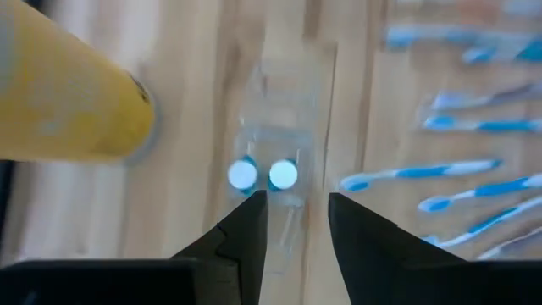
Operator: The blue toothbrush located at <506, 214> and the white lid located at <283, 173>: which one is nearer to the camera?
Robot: The white lid.
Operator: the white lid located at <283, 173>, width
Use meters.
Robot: I'd estimate 0.024 meters.
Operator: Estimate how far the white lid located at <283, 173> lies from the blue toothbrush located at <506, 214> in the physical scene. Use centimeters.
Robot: approx 27.4 centimeters
